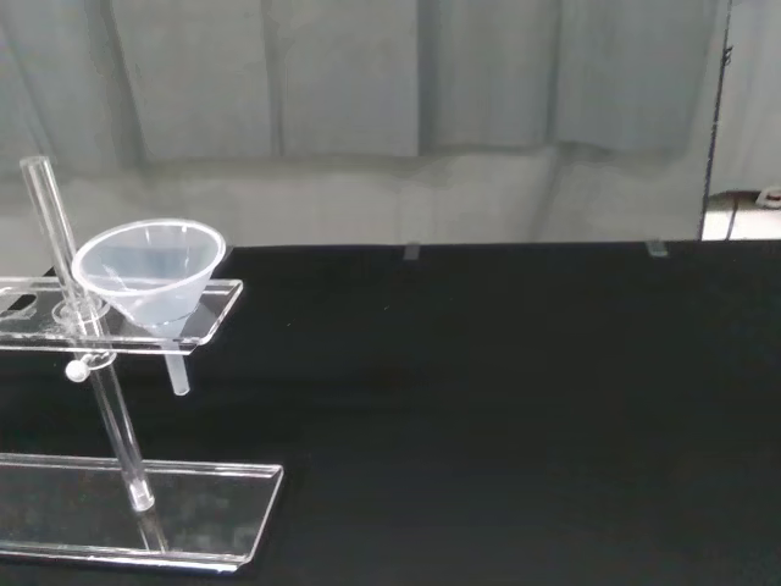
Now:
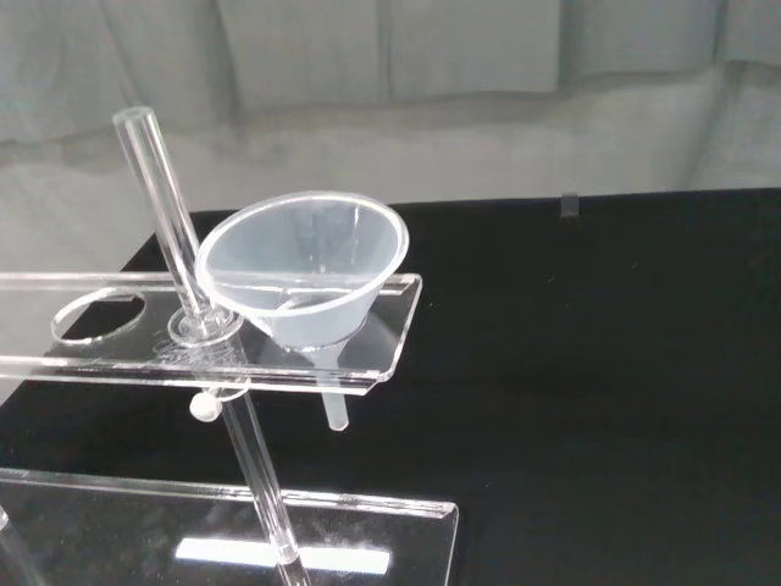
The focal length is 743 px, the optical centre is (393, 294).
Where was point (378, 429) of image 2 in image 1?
[231, 416]
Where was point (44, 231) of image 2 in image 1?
out of view
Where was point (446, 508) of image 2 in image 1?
[274, 469]
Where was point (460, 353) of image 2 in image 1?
[305, 361]
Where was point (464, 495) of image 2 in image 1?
[292, 461]
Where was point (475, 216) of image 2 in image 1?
[335, 256]
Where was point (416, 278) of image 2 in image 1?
[240, 283]
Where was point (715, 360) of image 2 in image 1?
[496, 366]
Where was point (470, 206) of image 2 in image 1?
[332, 248]
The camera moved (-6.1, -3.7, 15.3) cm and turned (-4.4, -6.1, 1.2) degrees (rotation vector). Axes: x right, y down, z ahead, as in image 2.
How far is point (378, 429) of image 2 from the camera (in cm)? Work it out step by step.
Match in image 1: (231, 416)
Lens distortion: small
Corrected for the turn = (231, 416) rotated by (4.4, 6.1, -1.2) degrees = (315, 359)
Parallax in y = 359 - 429 = -70 px
Pixels from centre = 359 - 294 = 65 px
Depth = (focal length * move down - pixels from centre * move ahead) / parallax = (743 * (-3.7) - 65 * 15.3) / (-70) = (-2749.1 - 994.5) / (-70) = -3743.6 / (-70) = 53.5 cm
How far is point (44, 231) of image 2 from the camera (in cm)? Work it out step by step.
Match in image 1: out of view, so can't triangulate
Estimated depth ~ 138.0 cm
